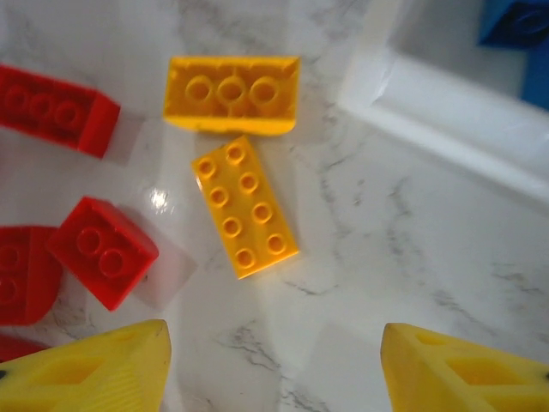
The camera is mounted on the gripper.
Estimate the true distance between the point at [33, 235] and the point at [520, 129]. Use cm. 21.2 centimeters
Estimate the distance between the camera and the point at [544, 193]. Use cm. 12.5 centimeters
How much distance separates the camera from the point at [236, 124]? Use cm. 16.0 centimeters
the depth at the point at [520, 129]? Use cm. 11.8 centimeters
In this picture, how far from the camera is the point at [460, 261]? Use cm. 15.5 centimeters
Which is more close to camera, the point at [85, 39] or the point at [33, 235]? The point at [33, 235]
